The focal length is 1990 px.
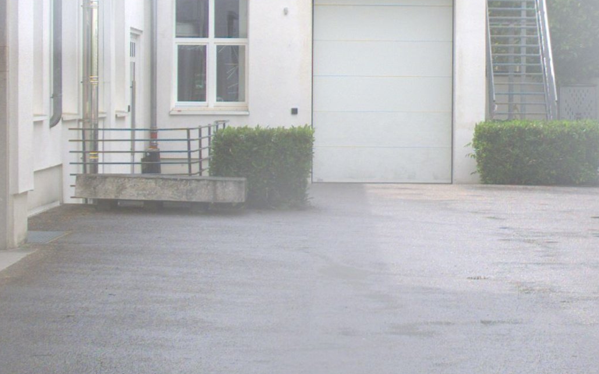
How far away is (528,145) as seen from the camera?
104 feet

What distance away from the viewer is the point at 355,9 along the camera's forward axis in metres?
34.4

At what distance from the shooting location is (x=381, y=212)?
22.0 m

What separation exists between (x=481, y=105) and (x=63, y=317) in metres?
22.2

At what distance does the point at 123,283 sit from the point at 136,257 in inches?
81.1

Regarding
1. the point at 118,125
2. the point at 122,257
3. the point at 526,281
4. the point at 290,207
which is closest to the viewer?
the point at 526,281

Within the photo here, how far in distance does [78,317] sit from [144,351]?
1.44 metres

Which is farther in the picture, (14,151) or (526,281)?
(14,151)

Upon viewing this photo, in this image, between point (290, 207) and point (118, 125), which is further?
point (118, 125)

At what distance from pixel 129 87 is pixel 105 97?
2.91 meters

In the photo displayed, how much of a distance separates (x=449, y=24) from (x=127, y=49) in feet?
27.0

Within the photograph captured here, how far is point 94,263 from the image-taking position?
50.4 ft

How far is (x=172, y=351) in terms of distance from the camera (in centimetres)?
1081

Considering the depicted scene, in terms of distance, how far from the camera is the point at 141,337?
1111 centimetres

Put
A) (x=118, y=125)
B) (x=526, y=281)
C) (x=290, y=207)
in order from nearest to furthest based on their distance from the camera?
(x=526, y=281), (x=290, y=207), (x=118, y=125)

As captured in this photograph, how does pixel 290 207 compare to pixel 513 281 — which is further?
pixel 290 207

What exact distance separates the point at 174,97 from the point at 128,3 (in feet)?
19.8

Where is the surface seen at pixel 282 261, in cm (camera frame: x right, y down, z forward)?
(-14, 61, 1639)

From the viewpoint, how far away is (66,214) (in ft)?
69.0

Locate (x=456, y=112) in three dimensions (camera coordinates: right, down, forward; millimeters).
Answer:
(2723, -1287, 34410)

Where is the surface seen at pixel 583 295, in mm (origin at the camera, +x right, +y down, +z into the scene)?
(2005, 763, 14049)

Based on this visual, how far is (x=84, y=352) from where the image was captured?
10.5 metres

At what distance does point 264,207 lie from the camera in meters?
22.6
